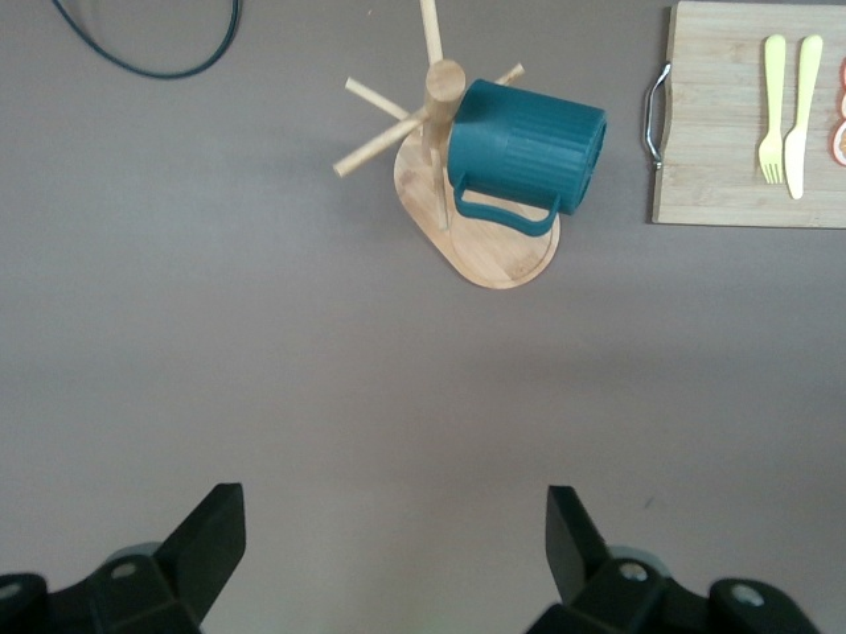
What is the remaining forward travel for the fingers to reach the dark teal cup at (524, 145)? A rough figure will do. 19cm
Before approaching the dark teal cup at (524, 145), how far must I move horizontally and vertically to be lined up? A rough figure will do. 7cm right, 16cm up
